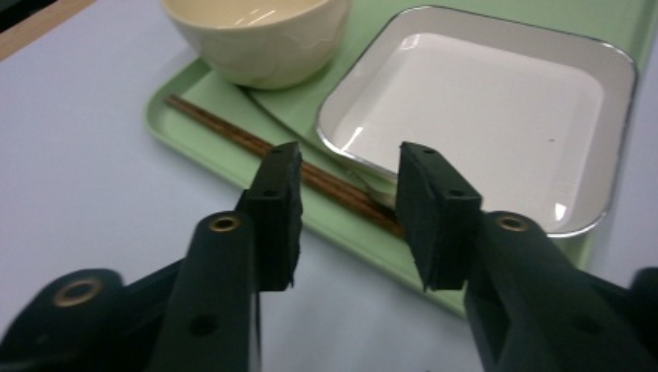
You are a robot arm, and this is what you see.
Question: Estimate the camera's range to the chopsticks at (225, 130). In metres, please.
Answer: About 0.218 metres.

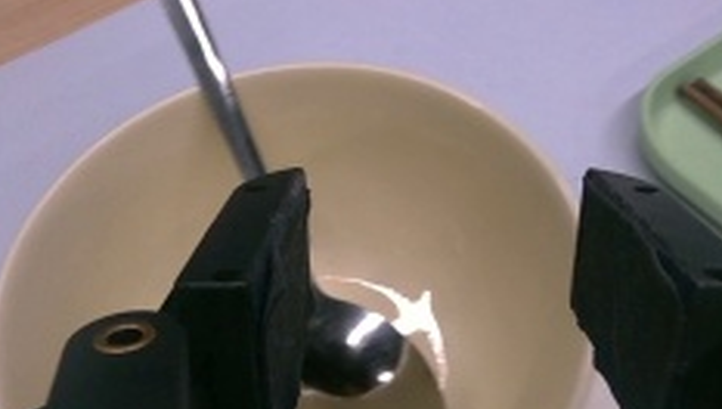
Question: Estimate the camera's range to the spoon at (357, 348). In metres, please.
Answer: About 0.159 metres.

